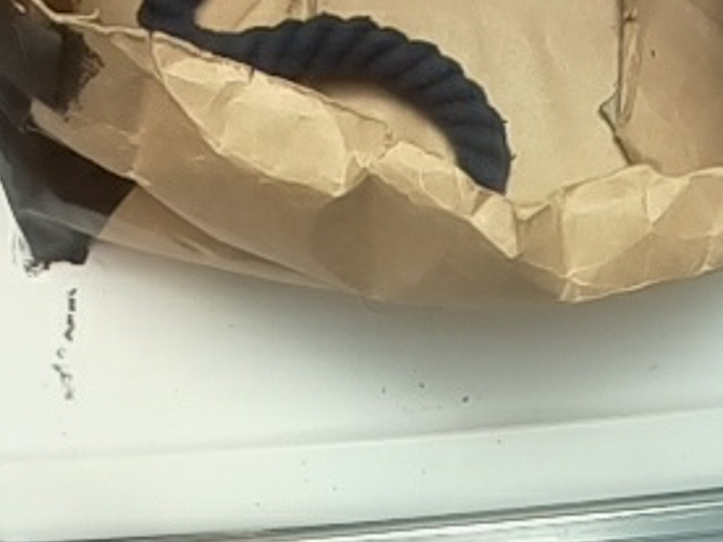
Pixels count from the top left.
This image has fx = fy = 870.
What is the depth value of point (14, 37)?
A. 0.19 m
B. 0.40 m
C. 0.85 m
A
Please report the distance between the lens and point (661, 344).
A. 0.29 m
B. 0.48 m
A
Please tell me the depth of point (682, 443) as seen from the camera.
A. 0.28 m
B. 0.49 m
A
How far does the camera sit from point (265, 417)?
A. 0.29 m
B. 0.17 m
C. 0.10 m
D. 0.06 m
A
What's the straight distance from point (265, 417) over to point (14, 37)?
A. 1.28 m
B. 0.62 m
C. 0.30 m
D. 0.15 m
D
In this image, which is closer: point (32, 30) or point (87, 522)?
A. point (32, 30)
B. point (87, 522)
A
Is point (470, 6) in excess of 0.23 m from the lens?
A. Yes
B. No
A
